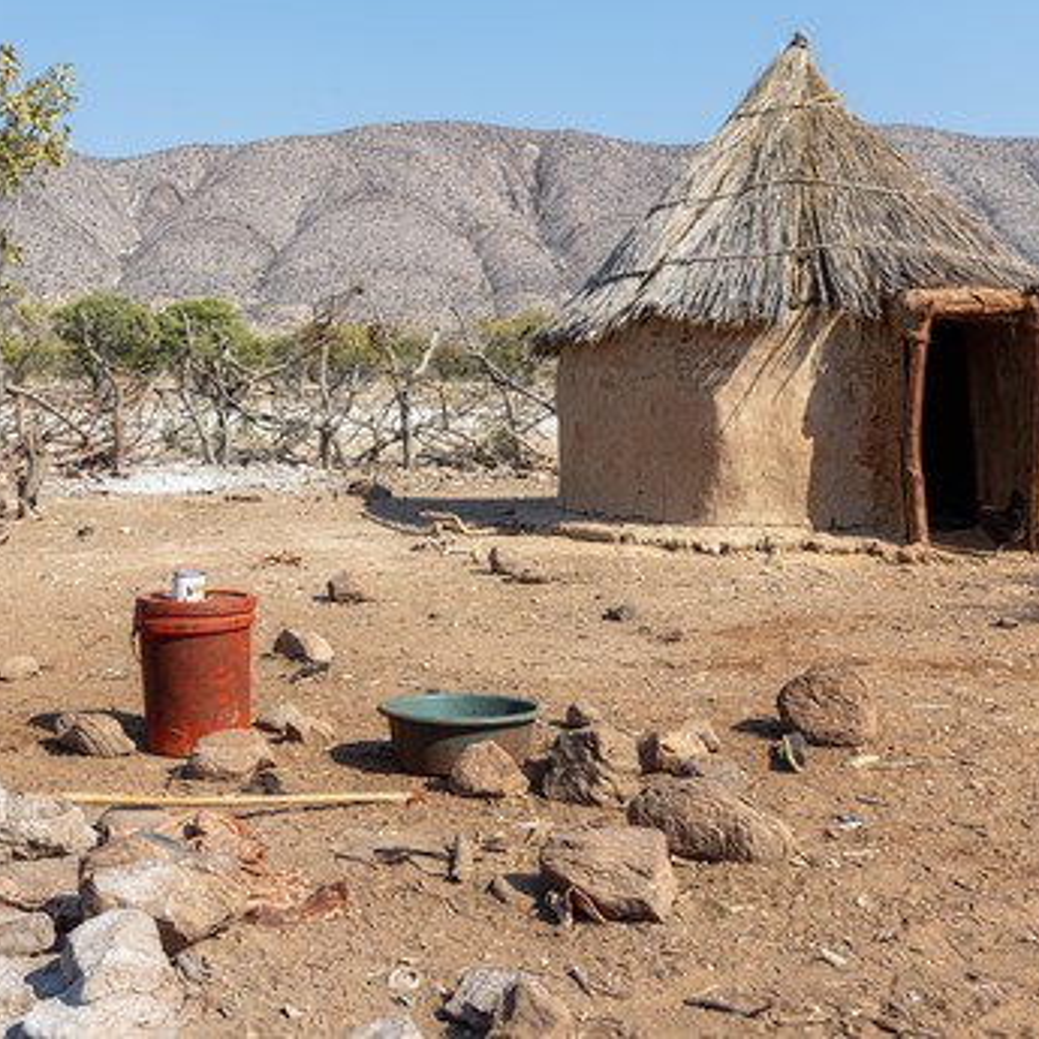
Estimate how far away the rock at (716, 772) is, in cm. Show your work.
Edges: (684, 764), (751, 786)
Real span ≈ 20.2 cm
Apparent span = sqrt((751 - 684)^2 + (786 - 764)^2) = 71 px
Focal length ≈ 1420 px
Depth = focal length * real span / apparent span = 1420 * 20.2 / 71 = 404.0 cm
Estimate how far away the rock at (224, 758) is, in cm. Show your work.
Edges: (185, 766), (275, 760)
Real span ≈ 27.1 cm
Apparent span = sqrt((275 - 185)^2 + (766 - 760)^2) = 90 px
Depth = focal length * real span / apparent span = 1420 * 27.1 / 90 = 427.6 cm
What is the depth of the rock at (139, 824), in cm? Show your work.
Edges: (94, 826), (171, 814)
Real span ≈ 19.6 cm
Apparent span = sqrt((171 - 94)^2 + (826 - 814)^2) = 78 px
Depth = focal length * real span / apparent span = 1420 * 19.6 / 78 = 356.8 cm
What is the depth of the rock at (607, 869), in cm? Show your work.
Edges: (538, 872), (674, 872)
Real span ≈ 30.4 cm
Apparent span = 674 - 538 = 136 px
Depth = focal length * real span / apparent span = 1420 * 30.4 / 136 = 317.4 cm
